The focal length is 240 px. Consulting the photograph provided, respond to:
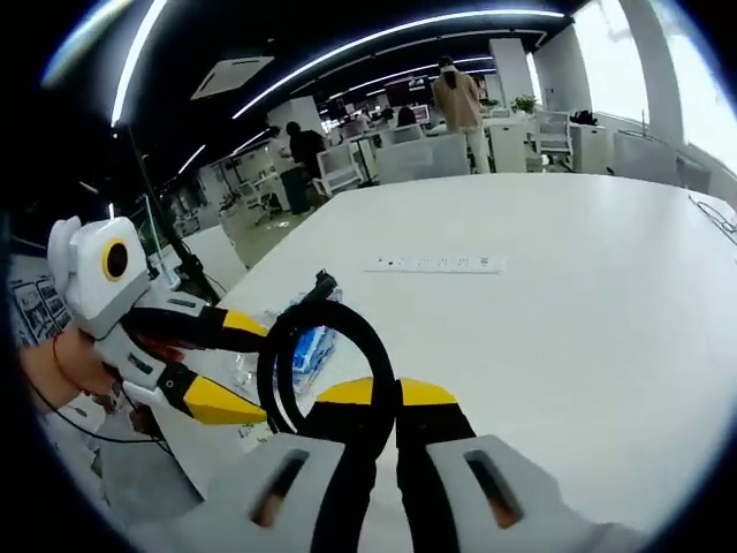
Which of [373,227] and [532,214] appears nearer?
[532,214]

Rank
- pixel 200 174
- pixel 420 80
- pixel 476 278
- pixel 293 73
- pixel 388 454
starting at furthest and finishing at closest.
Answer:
pixel 200 174 → pixel 293 73 → pixel 420 80 → pixel 476 278 → pixel 388 454

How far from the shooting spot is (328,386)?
12.60 inches

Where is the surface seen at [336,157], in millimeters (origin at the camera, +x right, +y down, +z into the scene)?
(-551, -1350, 2723)

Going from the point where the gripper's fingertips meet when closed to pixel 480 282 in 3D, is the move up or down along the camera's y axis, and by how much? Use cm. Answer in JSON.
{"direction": "up", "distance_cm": 2.9}

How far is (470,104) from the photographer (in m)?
1.92

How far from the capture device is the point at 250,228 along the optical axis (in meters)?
4.27

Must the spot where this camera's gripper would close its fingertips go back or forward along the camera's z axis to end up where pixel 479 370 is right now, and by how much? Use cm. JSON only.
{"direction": "forward", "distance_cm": 14.9}

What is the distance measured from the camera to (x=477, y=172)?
2480 millimetres

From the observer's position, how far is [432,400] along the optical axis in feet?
0.27

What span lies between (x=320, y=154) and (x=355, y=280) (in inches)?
101.35

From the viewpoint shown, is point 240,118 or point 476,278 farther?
point 240,118

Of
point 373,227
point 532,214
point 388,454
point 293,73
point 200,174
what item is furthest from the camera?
point 200,174

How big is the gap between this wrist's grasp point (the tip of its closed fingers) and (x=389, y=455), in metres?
0.18

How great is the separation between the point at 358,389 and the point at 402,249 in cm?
49.0

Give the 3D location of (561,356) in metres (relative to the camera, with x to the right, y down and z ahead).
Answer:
(0.238, 0.118, 0.241)

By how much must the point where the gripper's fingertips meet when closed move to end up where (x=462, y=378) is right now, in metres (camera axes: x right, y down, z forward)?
(0.091, 0.086, 0.148)

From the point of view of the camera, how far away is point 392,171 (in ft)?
3.66

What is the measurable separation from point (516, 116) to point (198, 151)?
6116mm

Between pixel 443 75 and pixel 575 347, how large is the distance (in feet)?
8.81

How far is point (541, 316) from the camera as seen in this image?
0.30 meters

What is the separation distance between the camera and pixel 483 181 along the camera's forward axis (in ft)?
2.61

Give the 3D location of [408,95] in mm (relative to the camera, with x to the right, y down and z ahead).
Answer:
(352, -2313, 2648)

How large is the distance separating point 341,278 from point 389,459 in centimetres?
39.4

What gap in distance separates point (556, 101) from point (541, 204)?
5509mm

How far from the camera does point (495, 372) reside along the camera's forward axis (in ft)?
0.87

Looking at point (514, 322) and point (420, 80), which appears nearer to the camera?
point (514, 322)
